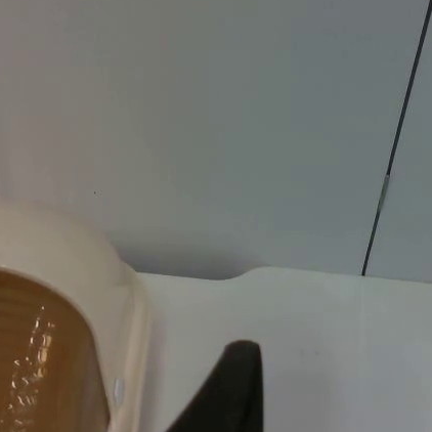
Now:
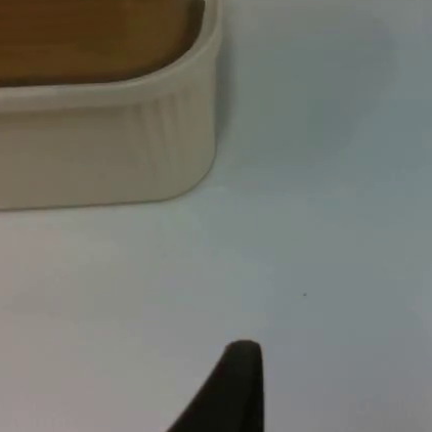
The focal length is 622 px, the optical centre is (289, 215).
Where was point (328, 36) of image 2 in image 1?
[264, 372]
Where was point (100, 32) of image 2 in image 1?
out of view
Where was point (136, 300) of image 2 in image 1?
out of view
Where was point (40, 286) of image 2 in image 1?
out of view
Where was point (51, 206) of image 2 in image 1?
out of view
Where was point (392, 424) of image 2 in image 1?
out of view
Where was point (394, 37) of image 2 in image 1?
[335, 378]
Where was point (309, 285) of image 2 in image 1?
out of view
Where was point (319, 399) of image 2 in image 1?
out of view
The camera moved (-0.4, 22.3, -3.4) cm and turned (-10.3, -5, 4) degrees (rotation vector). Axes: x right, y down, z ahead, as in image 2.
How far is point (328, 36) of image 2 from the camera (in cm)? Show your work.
Match in image 1: (264, 372)
Lens distortion: small
Without the rotation = (264, 372) rotated by (10.3, 5, -4) degrees = (325, 257)
Disparity in y = 257 - 36 = 221 px
Pixels from centre = 257 - 215 = 42 px
Depth = (focal length · move down - pixels from centre · move ahead) / disparity = (622 · 22.3 - 42 · (-3.4)) / 221 = (13870.6 - (-142.8)) / 221 = 14013.4 / 221 = 63.4 cm
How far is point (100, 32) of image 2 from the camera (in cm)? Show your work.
Match in image 1: out of view, so can't triangulate
Estimated depth ≈ 39.0 cm
